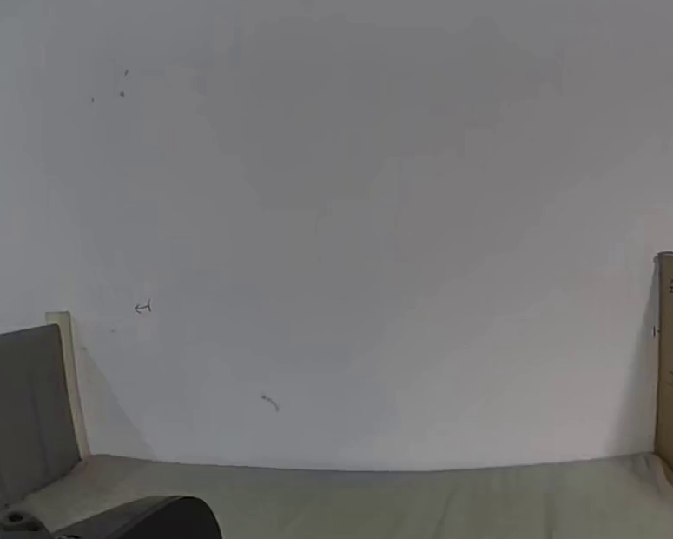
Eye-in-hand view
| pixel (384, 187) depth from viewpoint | 108.6 cm |
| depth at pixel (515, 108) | 101.4 cm |
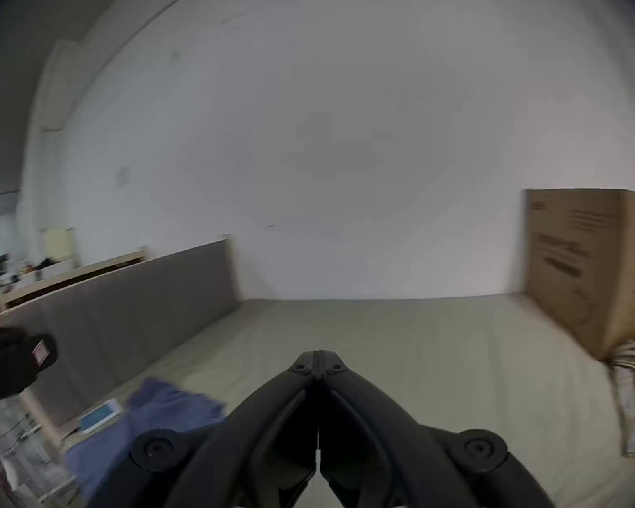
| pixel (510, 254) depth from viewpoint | 82.3 cm |
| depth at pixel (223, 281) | 111.4 cm |
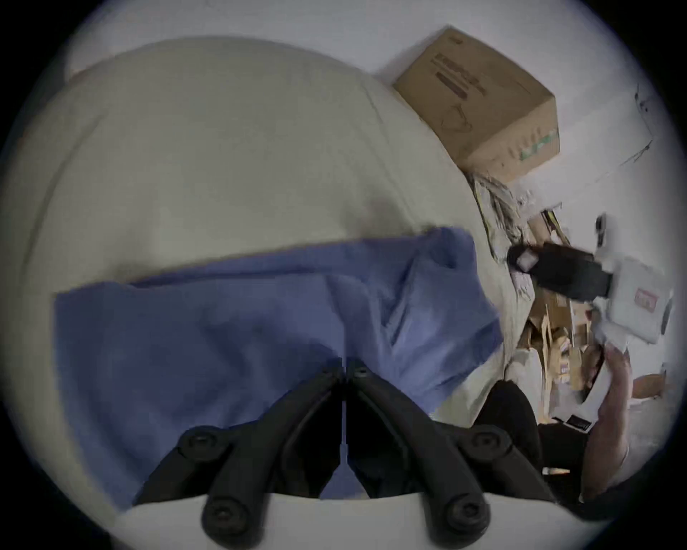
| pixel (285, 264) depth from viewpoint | 14.6 cm |
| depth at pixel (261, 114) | 19.0 cm |
